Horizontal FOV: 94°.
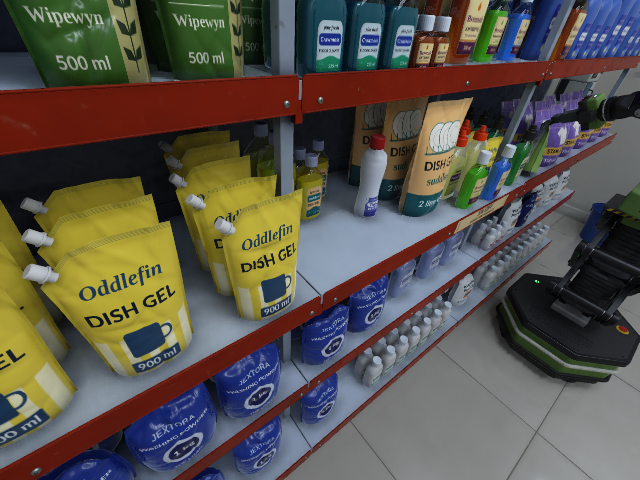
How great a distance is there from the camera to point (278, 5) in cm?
36.7

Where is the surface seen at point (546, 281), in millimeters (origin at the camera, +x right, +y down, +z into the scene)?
(1238, 227, 1641)

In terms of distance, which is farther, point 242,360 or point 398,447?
point 398,447

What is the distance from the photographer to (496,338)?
1.617 m

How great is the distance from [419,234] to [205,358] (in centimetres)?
56.7

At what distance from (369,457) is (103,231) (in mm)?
1219

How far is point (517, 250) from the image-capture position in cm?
175.4

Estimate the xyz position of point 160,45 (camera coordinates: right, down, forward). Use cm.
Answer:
(-21.3, -26.0, 40.1)

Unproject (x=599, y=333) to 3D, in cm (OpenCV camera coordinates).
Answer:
(128.5, 43.0, 138.0)

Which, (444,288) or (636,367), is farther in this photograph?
(636,367)

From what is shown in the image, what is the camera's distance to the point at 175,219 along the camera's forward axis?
753 millimetres

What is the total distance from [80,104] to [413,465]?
1.419 m

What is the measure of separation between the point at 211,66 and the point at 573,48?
1192mm

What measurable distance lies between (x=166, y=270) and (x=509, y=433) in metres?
1.508

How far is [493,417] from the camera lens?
1290mm

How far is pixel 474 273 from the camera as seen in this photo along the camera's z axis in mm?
1660

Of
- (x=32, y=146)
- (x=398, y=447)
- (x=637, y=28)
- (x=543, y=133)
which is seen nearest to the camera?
(x=32, y=146)

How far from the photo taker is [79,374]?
0.433 meters

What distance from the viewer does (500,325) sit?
5.363 feet

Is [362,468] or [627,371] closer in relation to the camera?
[362,468]

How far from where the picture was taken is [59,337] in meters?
0.442

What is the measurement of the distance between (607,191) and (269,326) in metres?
3.177

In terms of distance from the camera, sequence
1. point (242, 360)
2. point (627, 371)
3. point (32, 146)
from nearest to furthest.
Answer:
point (32, 146)
point (242, 360)
point (627, 371)
